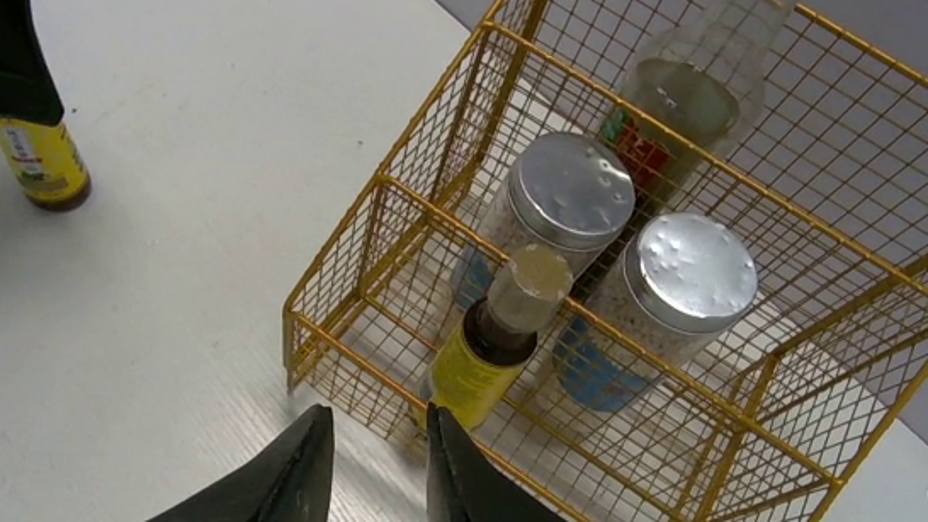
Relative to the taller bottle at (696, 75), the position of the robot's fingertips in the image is lower.
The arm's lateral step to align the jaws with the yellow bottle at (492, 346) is 44 mm right.
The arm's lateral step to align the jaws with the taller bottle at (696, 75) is 136 mm right.
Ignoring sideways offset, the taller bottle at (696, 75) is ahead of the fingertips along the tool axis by 204 mm.
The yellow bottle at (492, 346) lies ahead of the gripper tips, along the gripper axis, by 110 mm.
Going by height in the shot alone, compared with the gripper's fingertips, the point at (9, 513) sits lower.
